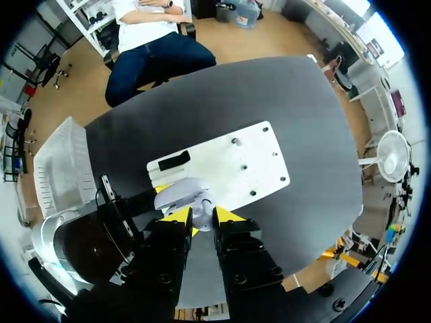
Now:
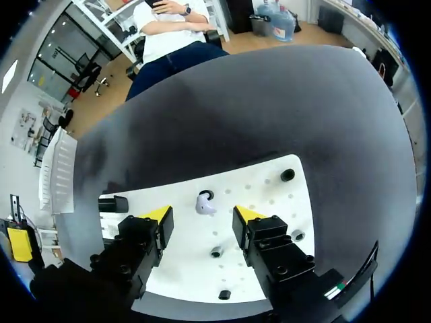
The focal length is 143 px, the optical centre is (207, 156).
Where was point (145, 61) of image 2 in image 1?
[121, 49]
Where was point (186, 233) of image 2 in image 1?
[225, 164]
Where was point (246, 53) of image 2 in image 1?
[237, 64]
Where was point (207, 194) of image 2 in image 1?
[235, 141]
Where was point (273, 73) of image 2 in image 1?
[254, 79]
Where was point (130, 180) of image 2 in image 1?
[176, 144]
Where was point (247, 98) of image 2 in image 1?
[242, 95]
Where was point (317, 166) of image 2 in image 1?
[277, 127]
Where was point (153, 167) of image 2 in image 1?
[195, 134]
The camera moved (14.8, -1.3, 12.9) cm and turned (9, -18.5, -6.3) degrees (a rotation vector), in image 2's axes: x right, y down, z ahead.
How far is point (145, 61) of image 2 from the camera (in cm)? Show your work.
In image 1: (121, 49)
Lens distortion: too large to triangulate
Depth by eye ~ 67.8 cm
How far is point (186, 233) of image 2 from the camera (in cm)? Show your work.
In image 1: (225, 164)
Lens distortion: too large to triangulate
Depth by eye ~ 13.8 cm
